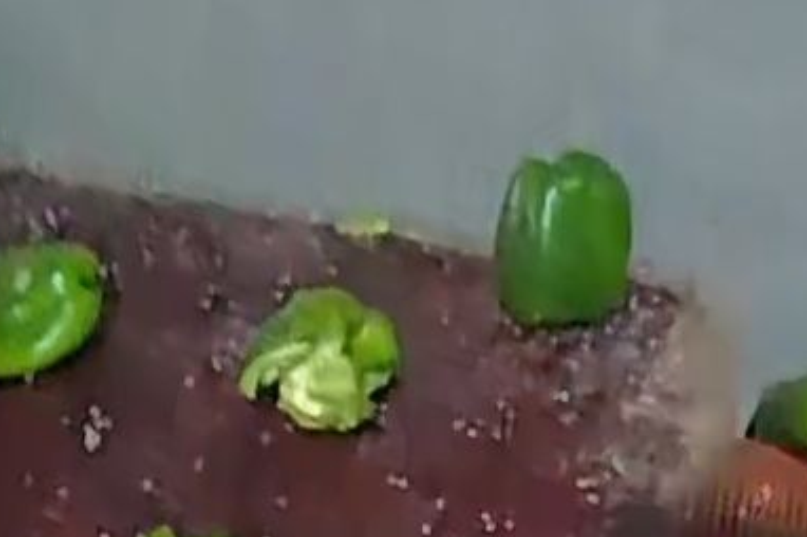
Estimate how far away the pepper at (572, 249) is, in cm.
84.5
